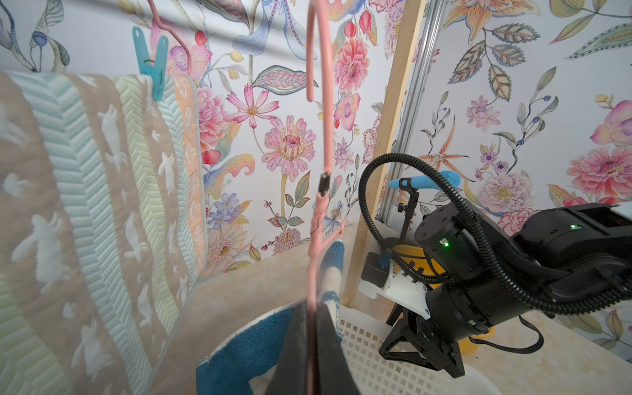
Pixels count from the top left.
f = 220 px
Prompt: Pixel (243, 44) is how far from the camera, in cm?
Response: 39.4

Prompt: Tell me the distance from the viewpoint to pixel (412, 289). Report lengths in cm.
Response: 27.9

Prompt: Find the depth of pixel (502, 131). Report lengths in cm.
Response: 62.0

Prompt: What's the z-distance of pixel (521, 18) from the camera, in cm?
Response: 55.9

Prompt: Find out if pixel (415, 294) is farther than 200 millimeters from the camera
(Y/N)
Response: Y

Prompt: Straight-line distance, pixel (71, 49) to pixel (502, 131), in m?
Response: 0.899

